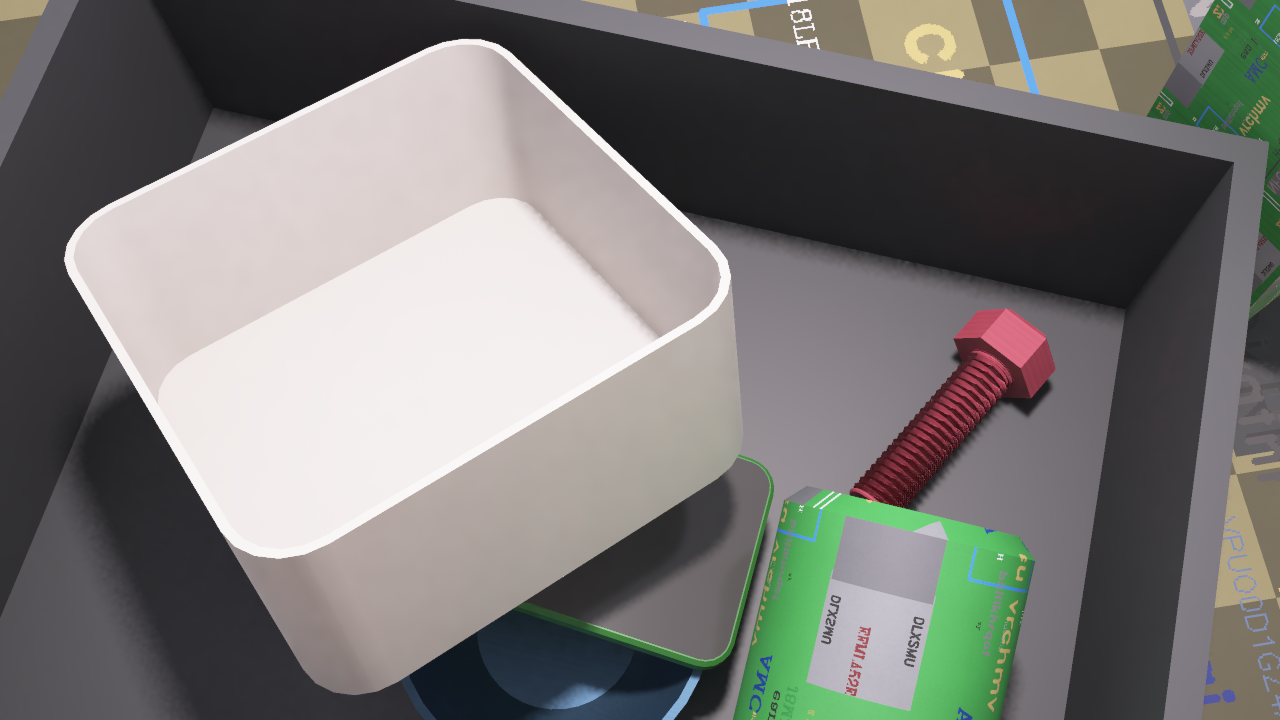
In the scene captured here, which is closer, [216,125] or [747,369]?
[747,369]

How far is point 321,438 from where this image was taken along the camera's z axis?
0.471 meters

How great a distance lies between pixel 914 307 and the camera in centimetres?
56.5

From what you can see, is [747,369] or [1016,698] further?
[747,369]

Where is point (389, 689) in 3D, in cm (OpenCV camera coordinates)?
(-9.0, 11.8, 51.6)

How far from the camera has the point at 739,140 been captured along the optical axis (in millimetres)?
519

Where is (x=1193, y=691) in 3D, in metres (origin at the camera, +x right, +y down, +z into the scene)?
(0.151, 0.091, 0.395)

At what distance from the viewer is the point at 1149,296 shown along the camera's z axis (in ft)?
1.730

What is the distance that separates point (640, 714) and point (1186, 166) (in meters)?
0.255

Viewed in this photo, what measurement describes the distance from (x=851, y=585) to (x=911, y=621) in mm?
20

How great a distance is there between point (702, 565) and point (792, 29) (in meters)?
0.250

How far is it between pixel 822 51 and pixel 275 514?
23.0cm

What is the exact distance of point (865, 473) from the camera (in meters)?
0.524

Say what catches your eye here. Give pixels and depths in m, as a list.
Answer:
- bin (415, 346): 0.492 m

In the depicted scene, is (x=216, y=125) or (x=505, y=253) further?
(x=216, y=125)

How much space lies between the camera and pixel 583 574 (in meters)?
0.480

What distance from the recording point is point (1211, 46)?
0.456 m

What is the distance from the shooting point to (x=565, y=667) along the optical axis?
513 mm
